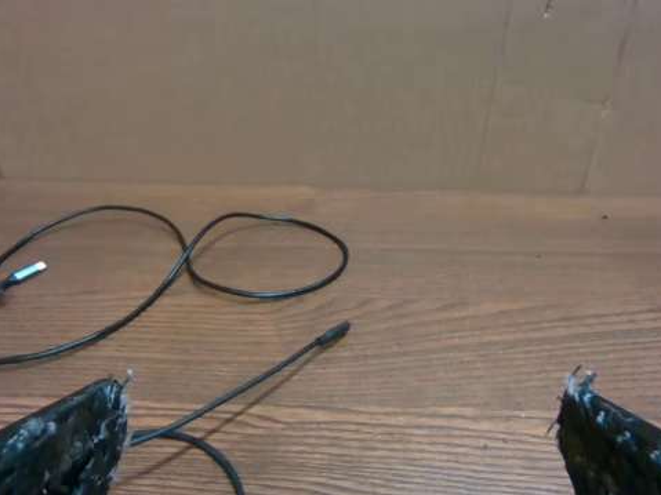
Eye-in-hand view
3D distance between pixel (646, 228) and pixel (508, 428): 37.9 centimetres
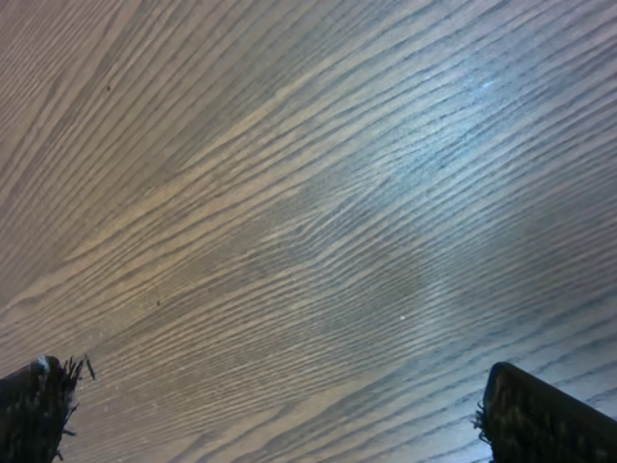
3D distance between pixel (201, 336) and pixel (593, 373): 21.5 centimetres
